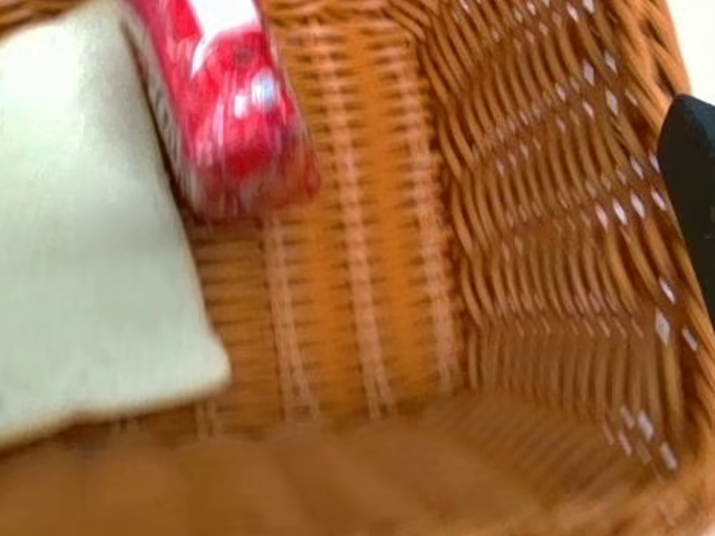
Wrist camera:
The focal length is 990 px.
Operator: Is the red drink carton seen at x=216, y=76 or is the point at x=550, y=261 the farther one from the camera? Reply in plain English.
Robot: The farther one is the point at x=550, y=261.
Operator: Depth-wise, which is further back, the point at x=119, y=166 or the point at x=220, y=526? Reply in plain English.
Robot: The more distant is the point at x=119, y=166.
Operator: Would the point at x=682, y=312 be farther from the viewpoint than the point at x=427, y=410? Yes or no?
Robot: no
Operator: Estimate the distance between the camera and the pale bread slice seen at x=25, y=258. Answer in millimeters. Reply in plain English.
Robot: That's 239 mm.
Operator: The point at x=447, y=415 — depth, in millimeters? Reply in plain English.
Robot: Approximately 268 mm.
